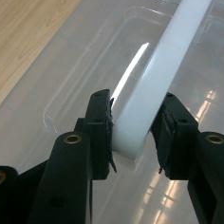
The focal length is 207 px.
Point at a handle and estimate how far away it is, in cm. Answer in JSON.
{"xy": [162, 62], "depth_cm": 10.3}
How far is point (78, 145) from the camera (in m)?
0.072
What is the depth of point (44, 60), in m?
0.342
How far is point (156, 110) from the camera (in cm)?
9.6
